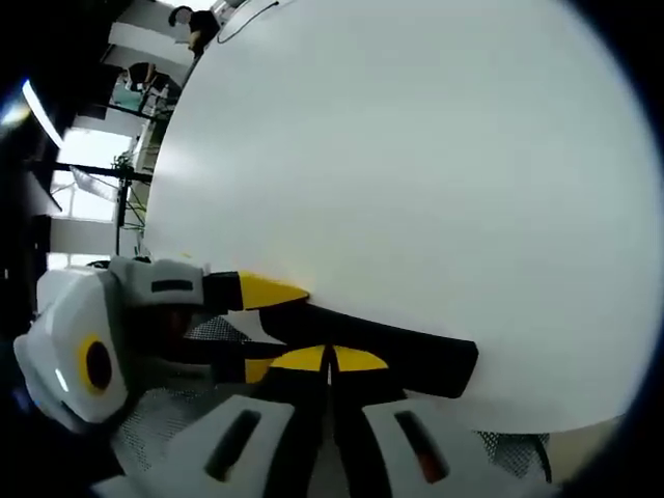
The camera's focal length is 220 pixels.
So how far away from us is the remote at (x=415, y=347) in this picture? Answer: 105mm
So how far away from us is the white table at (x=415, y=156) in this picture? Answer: 119mm
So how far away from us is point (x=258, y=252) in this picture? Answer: 185mm
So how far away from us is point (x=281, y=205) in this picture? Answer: 173mm
